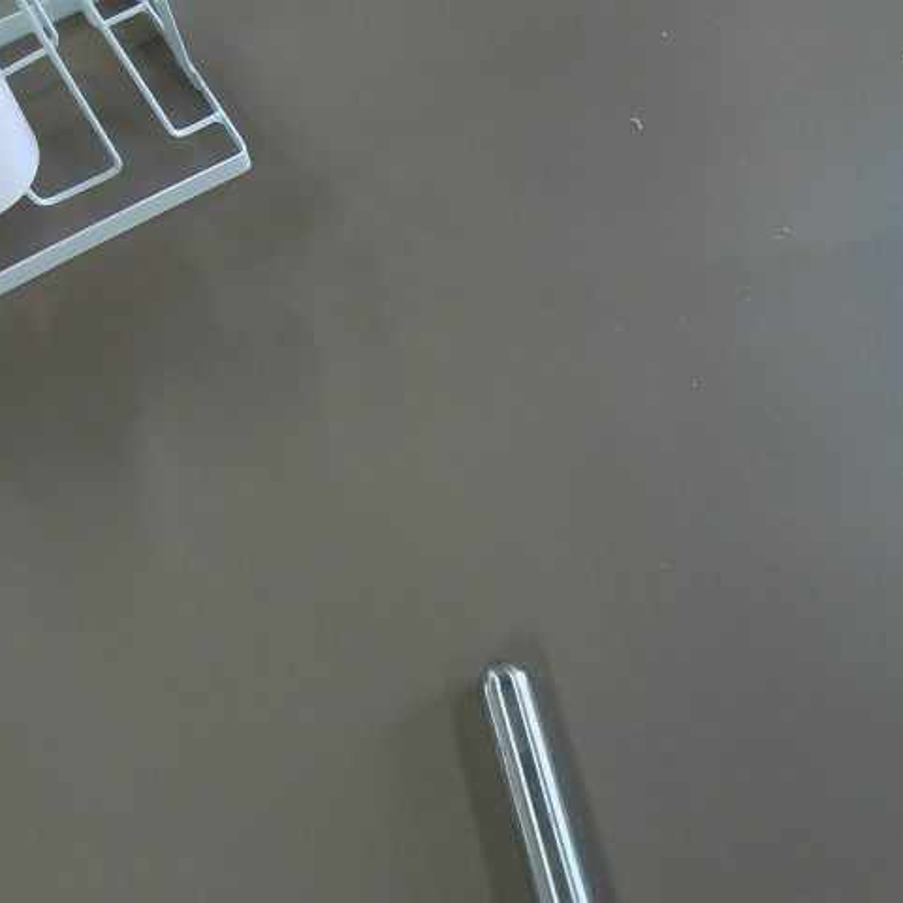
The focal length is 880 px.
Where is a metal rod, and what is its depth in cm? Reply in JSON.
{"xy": [544, 823], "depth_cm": 37.3}
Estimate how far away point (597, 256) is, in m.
0.460
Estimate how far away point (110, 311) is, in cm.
42.1
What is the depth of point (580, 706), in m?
0.399
